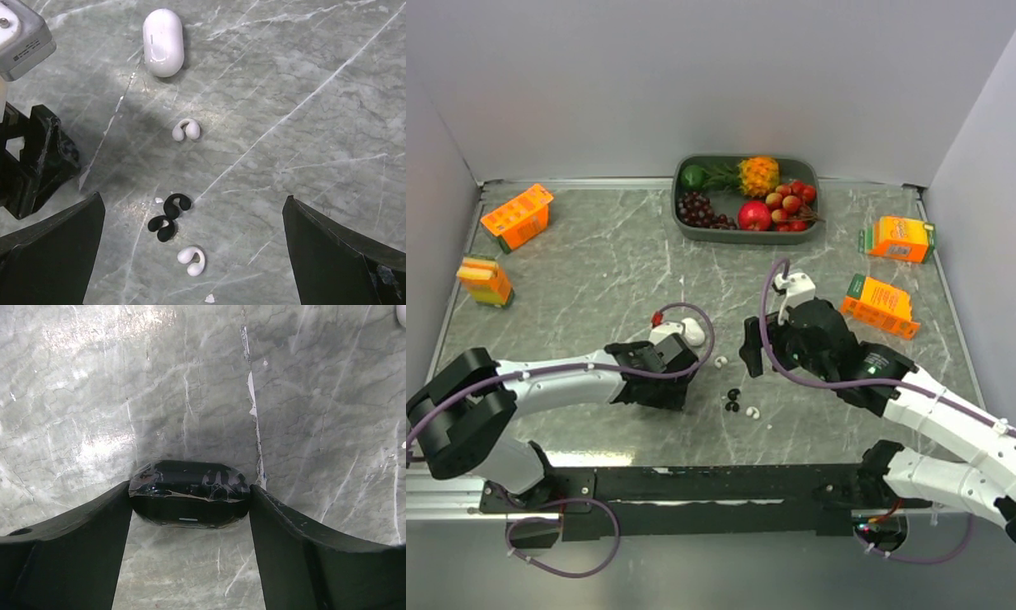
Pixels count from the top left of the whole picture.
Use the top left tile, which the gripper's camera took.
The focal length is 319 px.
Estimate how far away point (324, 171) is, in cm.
29.1
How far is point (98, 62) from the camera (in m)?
0.343
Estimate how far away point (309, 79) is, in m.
0.299
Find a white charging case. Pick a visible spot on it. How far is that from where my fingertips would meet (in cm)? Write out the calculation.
Where the fingertips would meet: at (191, 205), depth ≈ 14.9 cm
White charging case: at (162, 42), depth ≈ 30.7 cm
Ahead = object depth - fingertip depth = 30.7 - 14.9 = 15.8 cm
Right of the fingertips ≈ -3.4 cm
Down from the fingertips ≈ -13.8 cm
Total distance = √(ahead² + right² + down²) = √(15.8² + (-3.4)² + (-13.8)²) = 21.3 cm
